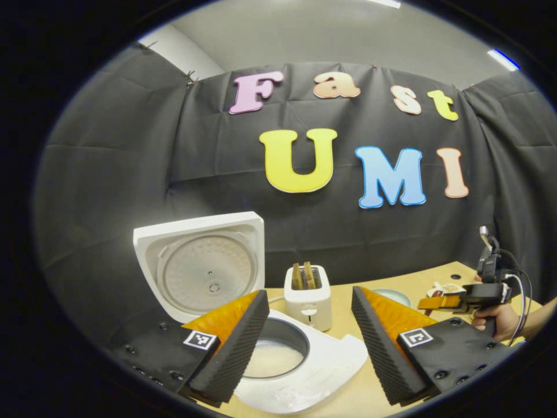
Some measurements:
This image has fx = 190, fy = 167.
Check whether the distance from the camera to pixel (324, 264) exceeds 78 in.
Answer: No.
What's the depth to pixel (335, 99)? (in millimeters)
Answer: It's about 752 mm away.
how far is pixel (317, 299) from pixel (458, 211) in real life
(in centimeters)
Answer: Somewhere around 91.5 cm.
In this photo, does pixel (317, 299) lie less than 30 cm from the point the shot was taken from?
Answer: No.
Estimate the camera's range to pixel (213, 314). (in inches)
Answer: About 3.9 in.
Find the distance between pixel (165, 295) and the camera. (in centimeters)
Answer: It's 26.4 cm away.
